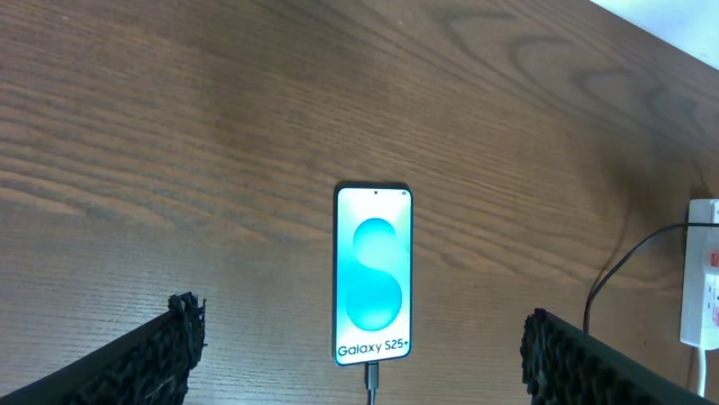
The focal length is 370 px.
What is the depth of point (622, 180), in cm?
47.2
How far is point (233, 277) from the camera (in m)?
0.29
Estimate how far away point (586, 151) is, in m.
0.45
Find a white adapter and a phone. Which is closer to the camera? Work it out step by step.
White adapter: at (700, 297), depth ≈ 49.4 cm
Phone: at (373, 204), depth ≈ 33.2 cm
Comparison: 33.2 < 49.4
Answer: phone
